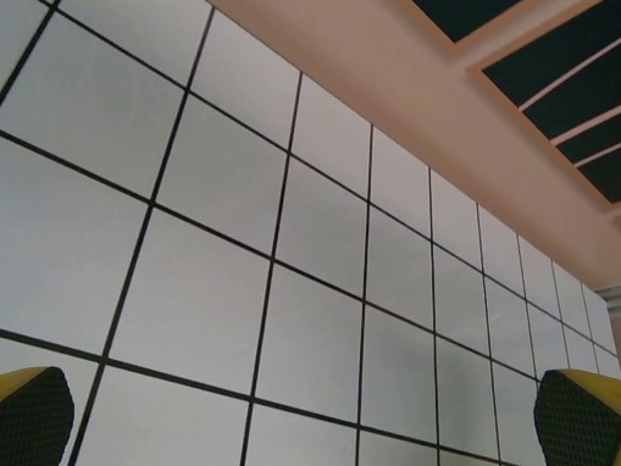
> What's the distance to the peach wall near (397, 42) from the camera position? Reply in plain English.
The depth is 0.44 m.
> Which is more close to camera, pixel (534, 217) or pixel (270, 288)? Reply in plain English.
Looks like pixel (270, 288).
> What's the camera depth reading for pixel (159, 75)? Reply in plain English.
Estimated at 0.34 m.
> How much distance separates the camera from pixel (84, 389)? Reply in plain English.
Roughly 0.25 m from the viewpoint.
